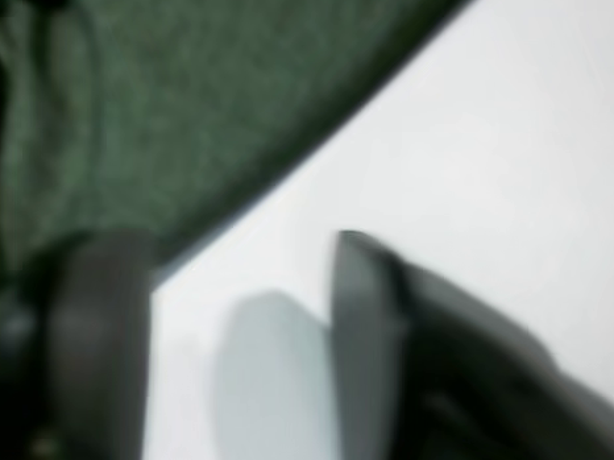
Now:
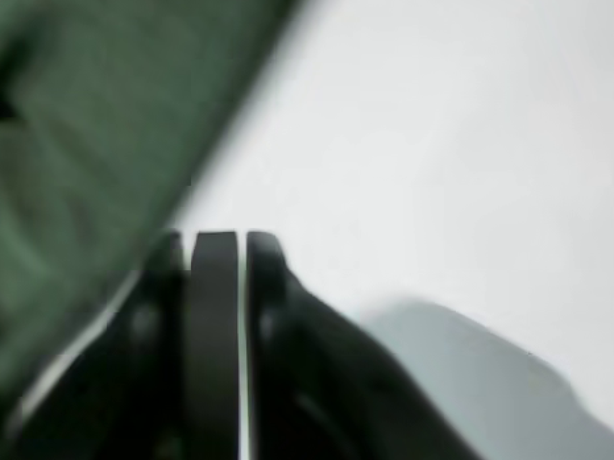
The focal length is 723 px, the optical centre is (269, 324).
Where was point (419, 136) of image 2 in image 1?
out of view
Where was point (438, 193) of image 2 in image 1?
out of view
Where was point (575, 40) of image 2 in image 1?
out of view
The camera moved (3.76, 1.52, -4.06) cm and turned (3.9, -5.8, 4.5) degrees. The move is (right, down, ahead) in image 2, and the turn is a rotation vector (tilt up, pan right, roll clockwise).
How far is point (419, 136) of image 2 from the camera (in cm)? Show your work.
Match in image 1: out of view, so can't triangulate
Depth by eye ≈ 13.3 cm
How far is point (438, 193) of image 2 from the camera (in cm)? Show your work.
Match in image 1: out of view, so can't triangulate
Depth by eye ≈ 13.0 cm
